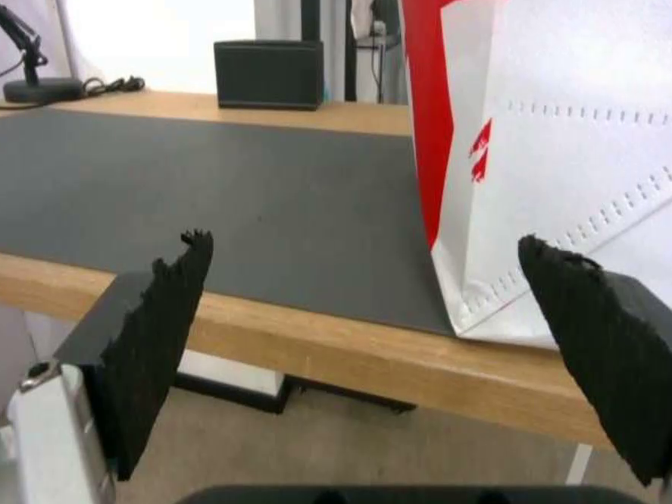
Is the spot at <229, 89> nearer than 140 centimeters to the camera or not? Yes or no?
Yes
